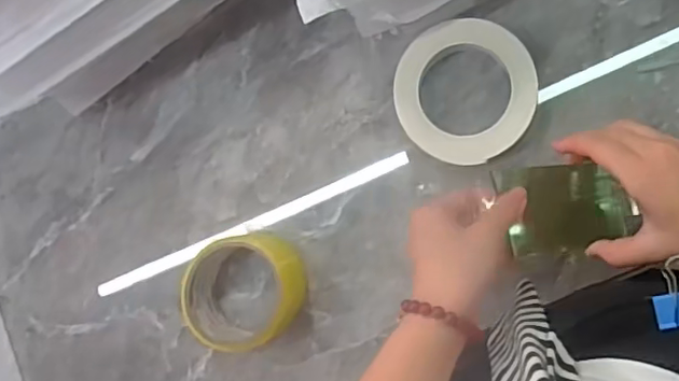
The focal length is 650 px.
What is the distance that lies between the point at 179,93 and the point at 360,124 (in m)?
0.17

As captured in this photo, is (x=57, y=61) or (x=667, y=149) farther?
(x=57, y=61)

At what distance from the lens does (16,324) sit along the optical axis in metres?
0.66

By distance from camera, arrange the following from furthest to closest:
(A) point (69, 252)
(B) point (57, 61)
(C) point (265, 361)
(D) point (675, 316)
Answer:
(A) point (69, 252)
(C) point (265, 361)
(B) point (57, 61)
(D) point (675, 316)

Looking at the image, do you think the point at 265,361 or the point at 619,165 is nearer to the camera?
the point at 619,165

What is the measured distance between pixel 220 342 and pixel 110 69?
0.829ft

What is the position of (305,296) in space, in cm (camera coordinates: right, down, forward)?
(-2.7, 9.1, 57.3)

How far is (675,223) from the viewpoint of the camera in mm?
398

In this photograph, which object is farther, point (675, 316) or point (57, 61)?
point (57, 61)

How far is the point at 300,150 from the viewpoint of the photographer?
1.912ft

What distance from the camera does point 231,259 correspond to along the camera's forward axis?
0.60 metres

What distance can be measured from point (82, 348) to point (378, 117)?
0.35 meters

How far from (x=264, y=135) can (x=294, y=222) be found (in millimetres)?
84

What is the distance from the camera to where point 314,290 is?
57.2 centimetres

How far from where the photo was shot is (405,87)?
0.52 m

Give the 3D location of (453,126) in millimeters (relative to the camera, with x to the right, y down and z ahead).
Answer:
(98, -55, 541)

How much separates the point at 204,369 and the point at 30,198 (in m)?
0.24

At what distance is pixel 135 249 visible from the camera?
63.1 cm

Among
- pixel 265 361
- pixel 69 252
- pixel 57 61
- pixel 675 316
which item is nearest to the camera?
pixel 675 316

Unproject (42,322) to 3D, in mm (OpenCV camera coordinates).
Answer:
(-273, 121, 652)

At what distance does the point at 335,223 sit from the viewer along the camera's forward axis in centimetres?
57.0

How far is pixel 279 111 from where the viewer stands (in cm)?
58.6

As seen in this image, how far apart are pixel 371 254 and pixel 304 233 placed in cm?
6.1
